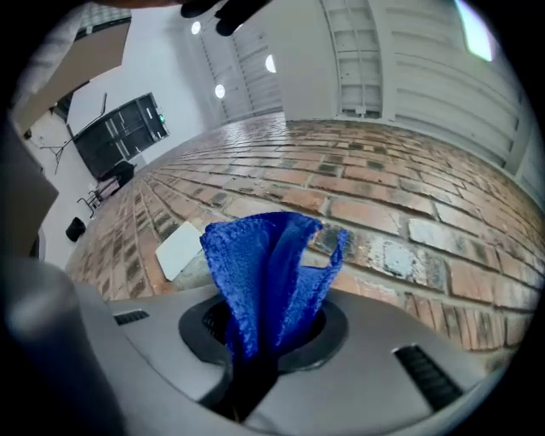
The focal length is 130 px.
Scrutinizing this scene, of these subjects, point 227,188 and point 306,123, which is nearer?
point 227,188

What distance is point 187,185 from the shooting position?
39.6 centimetres

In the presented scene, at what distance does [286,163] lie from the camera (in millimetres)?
328

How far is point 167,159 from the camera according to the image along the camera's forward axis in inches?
50.18

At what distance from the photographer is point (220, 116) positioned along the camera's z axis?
361.4cm

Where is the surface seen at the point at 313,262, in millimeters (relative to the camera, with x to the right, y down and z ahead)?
(46, 54, 138)

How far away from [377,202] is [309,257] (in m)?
0.15

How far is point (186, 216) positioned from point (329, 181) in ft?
1.03

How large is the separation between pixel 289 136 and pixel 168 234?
1.915 ft

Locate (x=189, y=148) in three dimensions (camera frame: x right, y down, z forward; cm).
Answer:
(-98.7, -79.0, 126.1)

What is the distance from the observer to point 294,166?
0.31m

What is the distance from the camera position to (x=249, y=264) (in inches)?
2.79

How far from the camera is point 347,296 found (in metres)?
0.07

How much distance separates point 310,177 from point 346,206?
0.347 feet

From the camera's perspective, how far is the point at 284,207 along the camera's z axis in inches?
8.35

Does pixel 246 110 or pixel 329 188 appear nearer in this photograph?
pixel 329 188

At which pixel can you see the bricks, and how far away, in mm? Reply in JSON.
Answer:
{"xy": [375, 216], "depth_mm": 159}

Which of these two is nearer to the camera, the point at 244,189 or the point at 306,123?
the point at 244,189
